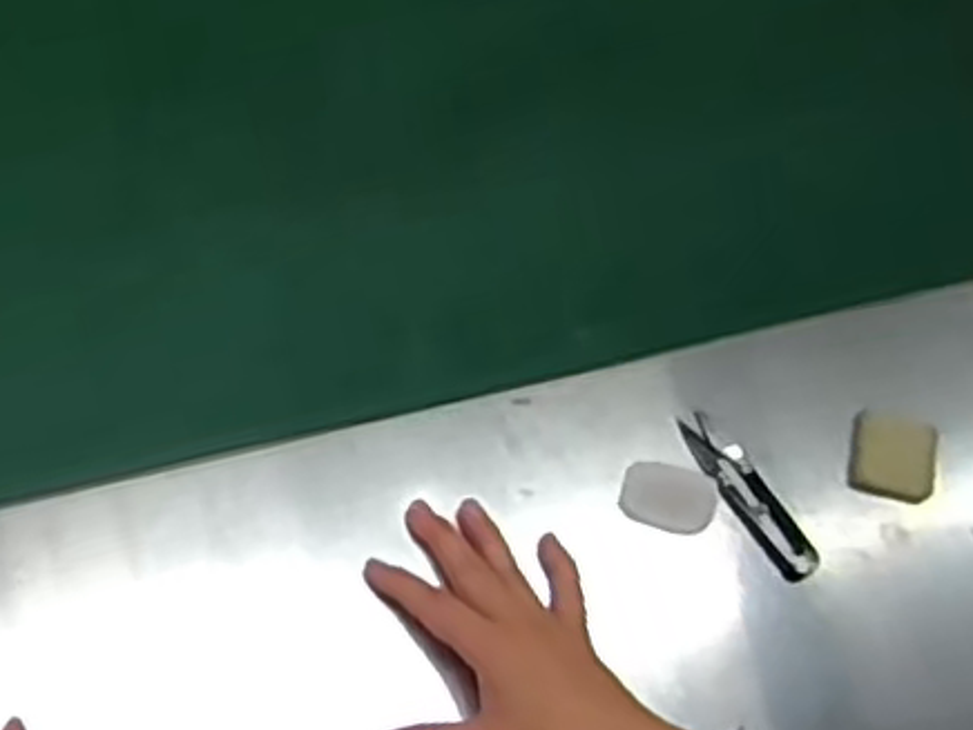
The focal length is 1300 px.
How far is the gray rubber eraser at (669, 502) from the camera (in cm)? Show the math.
Endpoints: (620, 486), (717, 510)
Physical size ≈ 5.2 cm
Size in pixels = sqrt((717 - 620)^2 + (510 - 486)^2) = 100 px
Distance = focal length * physical size / size in pixels = 1300 * 5.2 / 100 = 67.6 cm
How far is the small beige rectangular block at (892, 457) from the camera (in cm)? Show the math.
Endpoints: (892, 414), (892, 500)
Physical size ≈ 4.6 cm
Size in pixels = 500 - 414 = 86 px
Distance = focal length * physical size / size in pixels = 1300 * 4.6 / 86 = 69.5 cm
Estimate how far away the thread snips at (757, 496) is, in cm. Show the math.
Endpoints: (678, 417), (802, 580)
Physical size ≈ 10.8 cm
Size in pixels = sqrt((802 - 678)^2 + (580 - 417)^2) = 205 px
Distance = focal length * physical size / size in pixels = 1300 * 10.8 / 205 = 68.5 cm
